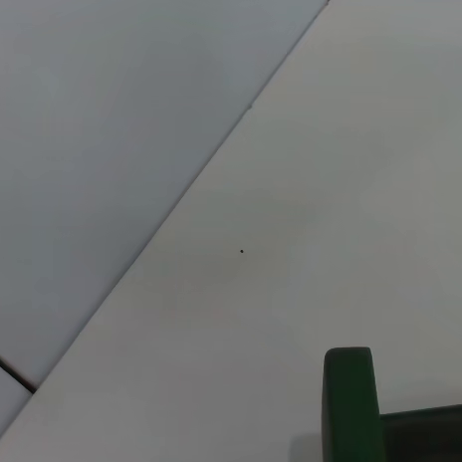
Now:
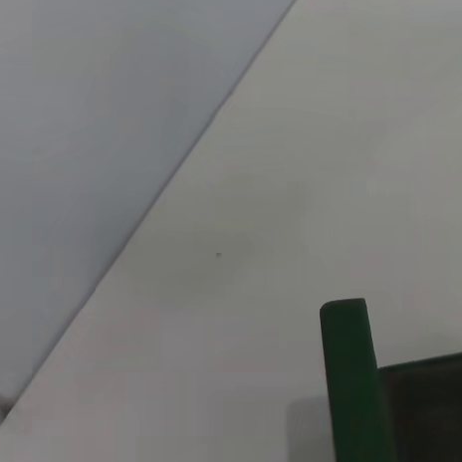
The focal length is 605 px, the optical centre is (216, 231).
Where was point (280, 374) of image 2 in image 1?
[305, 360]
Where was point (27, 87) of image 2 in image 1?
[74, 70]
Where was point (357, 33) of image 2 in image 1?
[388, 39]
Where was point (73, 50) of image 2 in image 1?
[118, 38]
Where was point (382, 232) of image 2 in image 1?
[410, 228]
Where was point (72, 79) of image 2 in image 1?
[115, 66]
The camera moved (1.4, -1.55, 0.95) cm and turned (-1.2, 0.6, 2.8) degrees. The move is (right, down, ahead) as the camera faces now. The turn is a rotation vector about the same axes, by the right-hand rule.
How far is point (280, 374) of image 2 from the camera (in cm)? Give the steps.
Match in image 1: (305, 360)
Lens distortion: small
With the camera's turn undone = (305, 360) rotated by (1.2, -0.6, -2.8) degrees = (304, 342)
Shift in y = 342 - 374 = -32 px
Pixels from centre = 342 - 231 = 111 px
Depth = (focal length * move down - pixels from centre * move ahead) / shift = (605 * (-1.55) - 111 * 0.95) / (-32) = (-937.75 - 105.45) / (-32) = -1043.2 / (-32) = 32.6 cm
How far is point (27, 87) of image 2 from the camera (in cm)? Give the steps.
Match in image 1: (74, 70)
Lens distortion: small
With the camera's turn undone = (74, 70) rotated by (1.2, -0.6, -2.8) degrees = (58, 63)
Shift in x = 58 - 27 = 31 px
Pixels from centre = 58 - 216 = -158 px
Depth = (focal length * move right - pixels from centre * move ahead) / shift = (605 * 1.4 - (-158) * 0.95) / 31 = (847 - (-150.1)) / 31 = 997.1 / 31 = 32.2 cm
